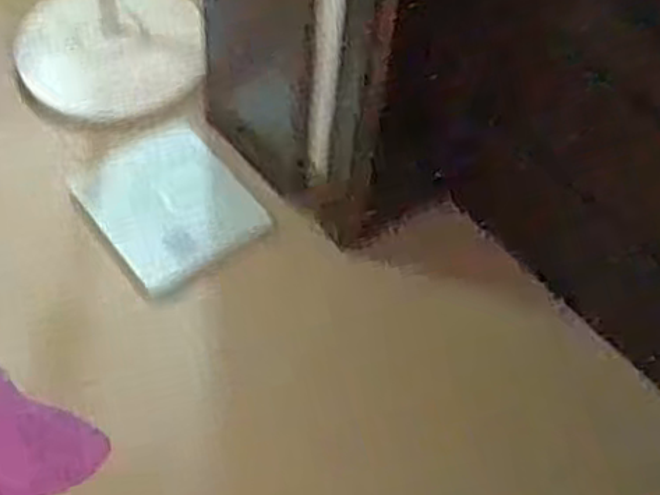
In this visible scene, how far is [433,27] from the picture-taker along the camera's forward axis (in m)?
1.208

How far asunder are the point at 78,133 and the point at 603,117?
1057 millimetres

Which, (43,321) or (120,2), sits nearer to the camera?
(43,321)

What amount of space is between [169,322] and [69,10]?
676 mm

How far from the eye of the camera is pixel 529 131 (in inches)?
46.85

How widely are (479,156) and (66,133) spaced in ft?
2.879

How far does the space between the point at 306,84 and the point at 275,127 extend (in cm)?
14.9

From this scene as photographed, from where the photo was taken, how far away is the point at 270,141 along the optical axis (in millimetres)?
1678

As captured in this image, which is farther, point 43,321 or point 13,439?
point 43,321

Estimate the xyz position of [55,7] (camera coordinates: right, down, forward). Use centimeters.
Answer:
(-53.8, -47.3, 179.2)

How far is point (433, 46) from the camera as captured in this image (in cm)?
123.1

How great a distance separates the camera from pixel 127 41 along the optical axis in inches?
72.66

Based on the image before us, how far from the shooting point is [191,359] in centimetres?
156.0

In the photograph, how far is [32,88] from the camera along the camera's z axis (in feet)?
5.889

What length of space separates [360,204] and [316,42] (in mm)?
279

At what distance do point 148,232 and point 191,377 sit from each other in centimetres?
29.2

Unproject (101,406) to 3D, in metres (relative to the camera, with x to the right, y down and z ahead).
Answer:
(-0.400, 0.279, 1.631)

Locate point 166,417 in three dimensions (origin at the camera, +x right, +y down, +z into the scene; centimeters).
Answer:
(-27.2, 28.3, 156.7)

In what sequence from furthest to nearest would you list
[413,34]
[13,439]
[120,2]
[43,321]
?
[120,2] > [43,321] > [413,34] > [13,439]

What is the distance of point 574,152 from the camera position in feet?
3.774

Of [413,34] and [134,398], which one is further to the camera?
[134,398]

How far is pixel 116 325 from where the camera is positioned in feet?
5.354

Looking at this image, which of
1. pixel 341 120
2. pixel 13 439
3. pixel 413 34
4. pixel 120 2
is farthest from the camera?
pixel 120 2
